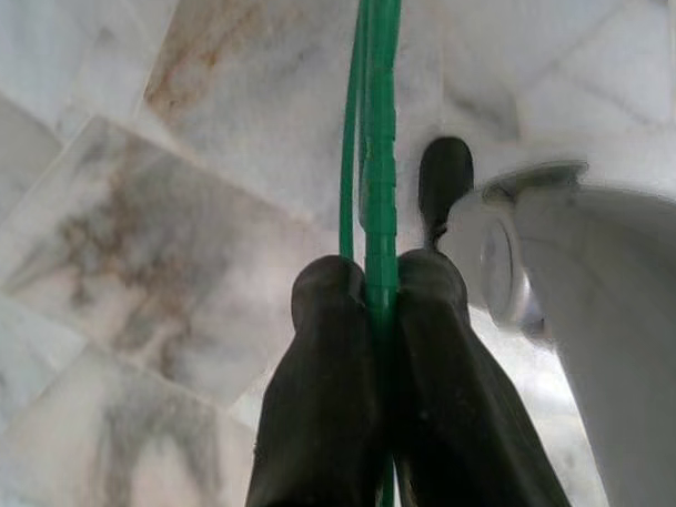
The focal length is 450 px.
the point at column 558, row 274 or the point at column 115, row 271 nearer to camera
Options: the point at column 558, row 274 | the point at column 115, row 271

the point at column 558, row 274

Quick check: how far is the point at column 568, row 40 from the point at column 558, row 274?
Options: 27.0 cm | 48.8 cm

48.8 cm

Of the two, the point at column 538, row 454 and the point at column 301, row 254, which is closest to the camera?
Options: the point at column 538, row 454 | the point at column 301, row 254

the point at column 538, row 454

i need the depth for the point at column 506, row 6
Options: 26.3 cm | 54.2 cm

54.2 cm

From where this photo was taken, how far away is the point at column 568, row 40?
Options: 181.5 cm | 99.3 cm | 331.5 cm | 54.4 cm

54.4 cm

How distant is the point at column 115, row 271 from the point at column 614, row 58?
Options: 47.5 cm | 74.2 cm

74.2 cm

Does the point at column 614, row 58 sit beyond the 75 cm mark from the camera?
Options: Yes | No

No

Give the 3D distance separating the point at column 506, row 6 and the point at column 538, row 454.
Options: 91.8 cm | 41.0 cm | 137.4 cm | 61.3 cm

61.3 cm

